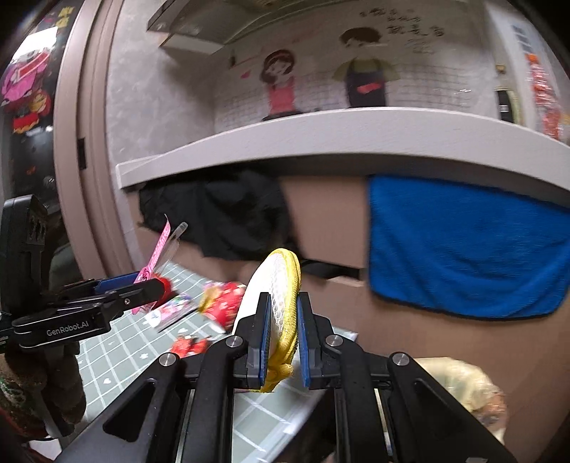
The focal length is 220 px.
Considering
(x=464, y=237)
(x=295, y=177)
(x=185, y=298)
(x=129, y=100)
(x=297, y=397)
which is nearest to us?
(x=464, y=237)

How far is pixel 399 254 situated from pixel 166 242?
0.256 metres

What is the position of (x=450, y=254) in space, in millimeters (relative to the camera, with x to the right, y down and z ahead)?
(199, 16, 207)

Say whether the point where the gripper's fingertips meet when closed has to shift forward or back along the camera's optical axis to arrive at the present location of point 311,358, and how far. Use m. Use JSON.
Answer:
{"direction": "back", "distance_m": 0.059}

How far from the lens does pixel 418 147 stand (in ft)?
0.594

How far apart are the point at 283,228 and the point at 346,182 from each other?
11.3cm

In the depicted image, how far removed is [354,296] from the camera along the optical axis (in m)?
0.318

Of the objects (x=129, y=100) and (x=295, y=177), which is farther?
(x=129, y=100)

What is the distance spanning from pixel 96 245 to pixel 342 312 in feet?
3.240

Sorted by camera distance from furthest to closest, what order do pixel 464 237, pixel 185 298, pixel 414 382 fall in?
pixel 185 298
pixel 464 237
pixel 414 382

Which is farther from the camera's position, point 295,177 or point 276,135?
point 295,177

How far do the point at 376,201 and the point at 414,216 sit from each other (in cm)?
4.9

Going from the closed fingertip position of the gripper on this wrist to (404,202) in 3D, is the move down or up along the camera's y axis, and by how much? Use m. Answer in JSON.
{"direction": "up", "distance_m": 0.081}

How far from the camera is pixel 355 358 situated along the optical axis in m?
0.066

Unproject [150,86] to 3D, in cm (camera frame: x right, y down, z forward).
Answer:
(-62.9, -73.3, 69.9)

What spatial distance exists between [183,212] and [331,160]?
0.364 m

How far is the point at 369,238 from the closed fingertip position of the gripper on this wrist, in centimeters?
17.7

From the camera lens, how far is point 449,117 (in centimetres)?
14.7

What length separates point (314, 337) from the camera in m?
0.080

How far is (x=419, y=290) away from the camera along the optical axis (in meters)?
0.243

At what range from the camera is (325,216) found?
30.1 centimetres

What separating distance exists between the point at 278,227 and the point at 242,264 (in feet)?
0.484

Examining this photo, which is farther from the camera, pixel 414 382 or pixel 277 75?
pixel 277 75

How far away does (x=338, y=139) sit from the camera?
0.227 metres

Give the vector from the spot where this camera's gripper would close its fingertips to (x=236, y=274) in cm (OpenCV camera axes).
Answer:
(-10.3, 3.5, 33.8)

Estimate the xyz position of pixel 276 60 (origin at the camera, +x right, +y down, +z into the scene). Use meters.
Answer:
(-0.030, -0.824, 0.746)

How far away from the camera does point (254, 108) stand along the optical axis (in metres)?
0.913
